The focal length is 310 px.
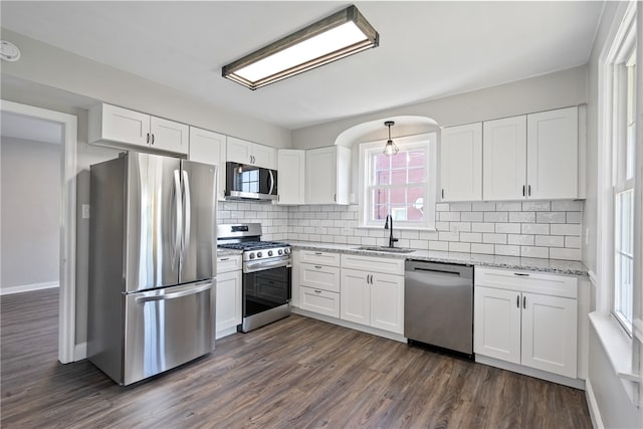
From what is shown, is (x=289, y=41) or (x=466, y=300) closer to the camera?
(x=289, y=41)

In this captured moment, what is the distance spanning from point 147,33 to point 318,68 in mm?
1297

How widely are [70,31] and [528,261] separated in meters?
3.99

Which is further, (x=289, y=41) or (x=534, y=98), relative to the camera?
(x=534, y=98)

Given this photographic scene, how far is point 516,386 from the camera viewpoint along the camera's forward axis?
236 centimetres

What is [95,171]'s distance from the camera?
8.73 feet

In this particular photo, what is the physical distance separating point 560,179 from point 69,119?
13.9 feet

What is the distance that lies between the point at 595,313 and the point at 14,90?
173 inches

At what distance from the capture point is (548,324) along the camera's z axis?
2398mm

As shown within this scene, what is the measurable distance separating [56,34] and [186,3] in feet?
3.66

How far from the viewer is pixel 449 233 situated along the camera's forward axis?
3.43m

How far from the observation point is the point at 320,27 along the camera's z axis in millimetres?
1973

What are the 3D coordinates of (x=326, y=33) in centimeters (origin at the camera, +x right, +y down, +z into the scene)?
(3, -119, 202)

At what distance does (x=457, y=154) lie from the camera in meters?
3.12

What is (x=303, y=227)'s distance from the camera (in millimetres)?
4719

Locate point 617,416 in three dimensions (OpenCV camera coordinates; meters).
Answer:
(1.38, 0.94, 1.43)

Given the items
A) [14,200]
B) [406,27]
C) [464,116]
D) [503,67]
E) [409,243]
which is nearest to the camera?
[406,27]

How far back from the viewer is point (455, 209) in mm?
3395

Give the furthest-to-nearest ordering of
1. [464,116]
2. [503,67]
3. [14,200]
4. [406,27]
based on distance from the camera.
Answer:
[14,200]
[464,116]
[503,67]
[406,27]

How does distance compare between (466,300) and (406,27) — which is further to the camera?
(466,300)

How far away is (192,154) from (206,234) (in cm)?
100

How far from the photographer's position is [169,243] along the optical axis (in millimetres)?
2512

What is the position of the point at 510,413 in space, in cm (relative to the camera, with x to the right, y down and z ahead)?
(126, 132, 203)
